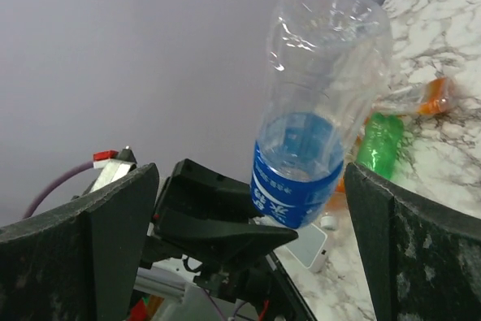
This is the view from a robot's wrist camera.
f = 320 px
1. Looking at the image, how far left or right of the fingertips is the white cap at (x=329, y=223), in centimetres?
11.7cm to the right.
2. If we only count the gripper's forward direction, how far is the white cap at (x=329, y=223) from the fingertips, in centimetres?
The white cap at (x=329, y=223): 13.7cm.
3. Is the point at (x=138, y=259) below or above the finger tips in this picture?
The point at (x=138, y=259) appears below the finger tips in the picture.
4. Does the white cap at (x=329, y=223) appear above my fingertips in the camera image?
No.
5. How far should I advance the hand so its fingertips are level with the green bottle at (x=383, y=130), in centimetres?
The green bottle at (x=383, y=130): 25.4cm.
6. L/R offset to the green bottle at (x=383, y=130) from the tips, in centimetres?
20.8cm to the right.
